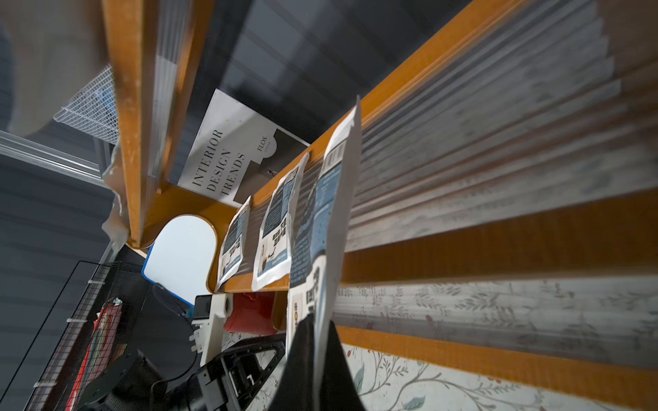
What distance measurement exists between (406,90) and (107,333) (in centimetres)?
73.2

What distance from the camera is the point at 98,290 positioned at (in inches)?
24.83

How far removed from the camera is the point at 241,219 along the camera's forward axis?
0.367 m

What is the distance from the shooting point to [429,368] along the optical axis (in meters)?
0.233

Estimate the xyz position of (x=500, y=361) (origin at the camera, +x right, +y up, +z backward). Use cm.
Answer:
(13.8, -11.3, -17.4)

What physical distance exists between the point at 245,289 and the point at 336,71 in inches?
13.64

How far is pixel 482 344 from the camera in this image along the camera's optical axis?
8.04 inches

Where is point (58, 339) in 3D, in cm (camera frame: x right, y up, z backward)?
(-64.5, -32.1, -56.9)

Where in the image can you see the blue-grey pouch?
(309, 231)

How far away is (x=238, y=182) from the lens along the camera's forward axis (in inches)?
16.97

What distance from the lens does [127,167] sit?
0.133m

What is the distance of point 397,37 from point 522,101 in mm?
310

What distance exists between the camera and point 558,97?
8.9 cm

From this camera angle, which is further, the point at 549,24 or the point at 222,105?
the point at 222,105

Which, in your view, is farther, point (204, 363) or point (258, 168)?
point (258, 168)

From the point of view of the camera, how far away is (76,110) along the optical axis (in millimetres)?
330

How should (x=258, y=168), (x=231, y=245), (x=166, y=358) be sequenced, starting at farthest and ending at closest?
1. (x=166, y=358)
2. (x=258, y=168)
3. (x=231, y=245)

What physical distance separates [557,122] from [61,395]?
3.106 ft
